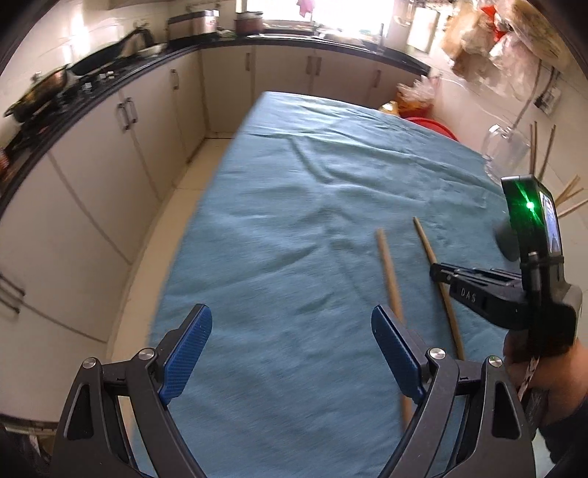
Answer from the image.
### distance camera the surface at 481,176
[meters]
It's 0.384 m away.

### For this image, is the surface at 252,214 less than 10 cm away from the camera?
no

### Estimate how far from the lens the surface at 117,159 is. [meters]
0.650 m or so.

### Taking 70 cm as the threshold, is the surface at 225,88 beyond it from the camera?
yes

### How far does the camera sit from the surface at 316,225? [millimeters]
Somewhere near 243 mm.

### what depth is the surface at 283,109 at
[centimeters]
The depth is 39.5 cm.

